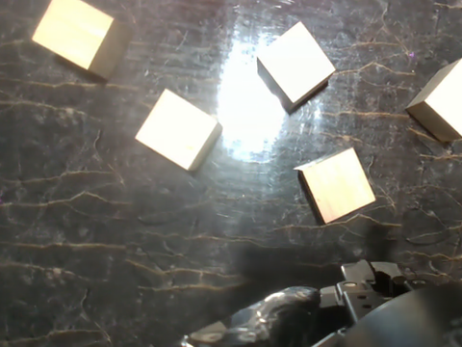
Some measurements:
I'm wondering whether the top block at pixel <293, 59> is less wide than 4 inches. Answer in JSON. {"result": true}
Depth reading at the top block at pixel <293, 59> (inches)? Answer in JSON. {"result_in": 14.5}
